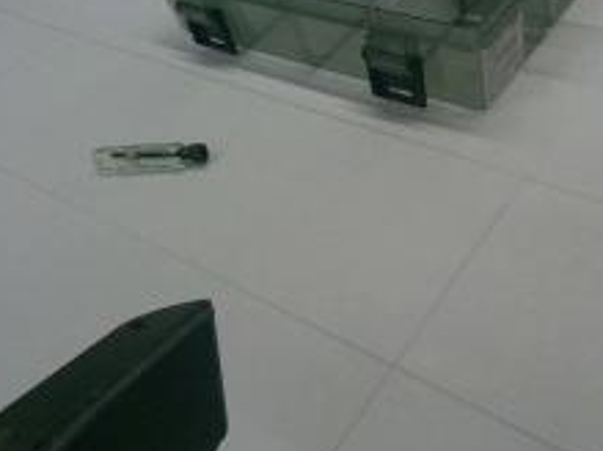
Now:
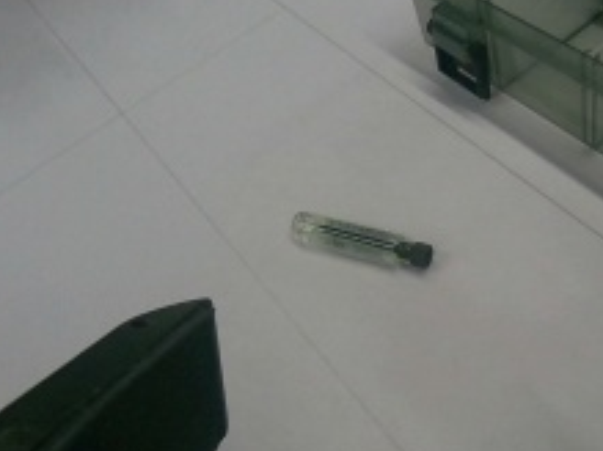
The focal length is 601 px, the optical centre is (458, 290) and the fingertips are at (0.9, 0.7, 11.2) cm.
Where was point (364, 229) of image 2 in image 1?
[149, 146]
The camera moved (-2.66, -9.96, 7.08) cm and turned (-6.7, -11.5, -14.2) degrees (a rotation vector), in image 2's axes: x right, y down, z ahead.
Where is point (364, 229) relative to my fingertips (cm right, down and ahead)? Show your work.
In image 1: (149, 146)
Lens distortion: small
With the camera's turn undone = (149, 146) rotated by (6.7, 11.5, 14.2) degrees = (329, 27)
Parallax in y = 27 - 229 = -202 px
Pixels from centre = 27 - 290 = -263 px
Depth = (focal length * move down - pixels from centre * move ahead) / parallax = (601 * (-9.96) - (-263) * 7.08) / (-202) = (-5985.96 - (-1862.04)) / (-202) = -4123.92 / (-202) = 20.4 cm
Right of the camera = (x - centre x) * depth / focal length = (364 - 458) * 20.4 / 601 = -3.2 cm
Down from the camera = (y - centre y) * depth / focal length = (229 - 290) * 20.4 / 601 = -2.1 cm
Offset = (right, down, depth) - fingertips = (-3.2, -2.1, 20.4) - (0.9, 0.7, 11.2) = (-4.1, -2.8, 9.2) cm
Is that point where the fingertips would close? no
